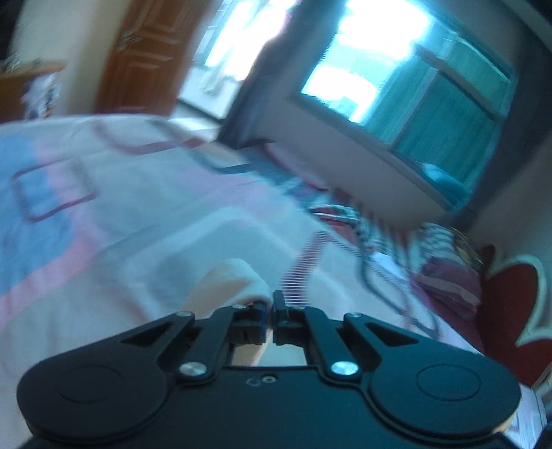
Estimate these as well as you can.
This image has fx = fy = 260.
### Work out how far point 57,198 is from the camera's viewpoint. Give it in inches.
8.8

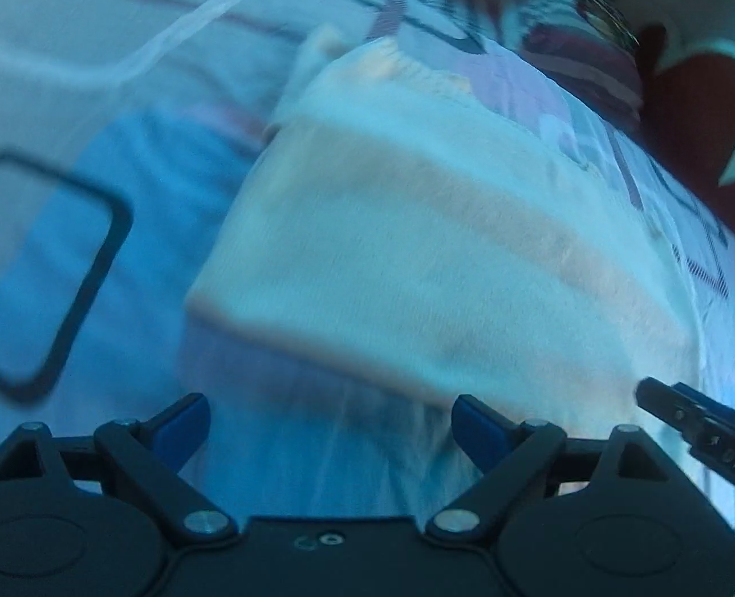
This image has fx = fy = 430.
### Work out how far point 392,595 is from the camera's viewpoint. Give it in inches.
1.8

